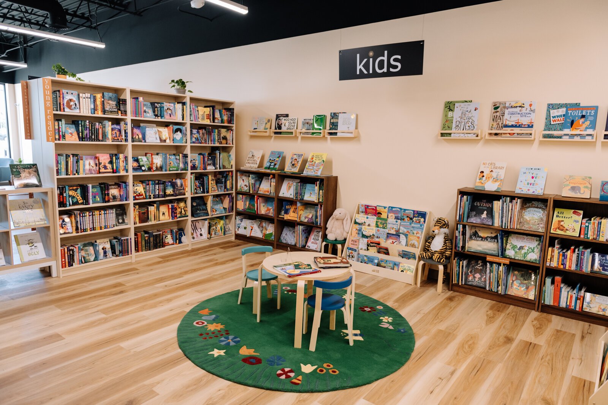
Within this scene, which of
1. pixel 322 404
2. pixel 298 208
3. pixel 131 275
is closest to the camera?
pixel 322 404

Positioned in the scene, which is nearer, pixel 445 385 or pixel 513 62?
pixel 445 385

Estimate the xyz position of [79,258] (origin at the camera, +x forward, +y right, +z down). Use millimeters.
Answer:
(5035, -2886, 720)

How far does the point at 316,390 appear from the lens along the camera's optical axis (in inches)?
107

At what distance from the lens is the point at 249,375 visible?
2871 mm

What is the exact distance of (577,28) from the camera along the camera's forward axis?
4.00 meters

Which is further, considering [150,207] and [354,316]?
[150,207]

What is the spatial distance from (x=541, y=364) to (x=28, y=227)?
17.9 ft

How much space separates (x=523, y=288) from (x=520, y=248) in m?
0.44

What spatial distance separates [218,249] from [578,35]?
5349mm

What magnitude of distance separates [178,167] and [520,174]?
15.2 feet

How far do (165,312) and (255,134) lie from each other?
3652mm

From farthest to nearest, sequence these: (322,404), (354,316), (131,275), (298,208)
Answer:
(298,208) → (131,275) → (354,316) → (322,404)

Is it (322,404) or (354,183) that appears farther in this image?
(354,183)

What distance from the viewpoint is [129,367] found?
2961 mm

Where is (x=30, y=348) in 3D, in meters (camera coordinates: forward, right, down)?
(3.20, -2.24, 1.20)

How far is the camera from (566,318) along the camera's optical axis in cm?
402

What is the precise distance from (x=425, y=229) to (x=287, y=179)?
2.26 m

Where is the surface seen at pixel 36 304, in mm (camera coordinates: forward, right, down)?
(4043, -2765, 1053)

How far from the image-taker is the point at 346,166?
5.82 metres

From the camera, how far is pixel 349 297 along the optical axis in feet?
11.1

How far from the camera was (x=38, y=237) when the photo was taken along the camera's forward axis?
4867mm

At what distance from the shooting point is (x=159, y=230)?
6055 millimetres
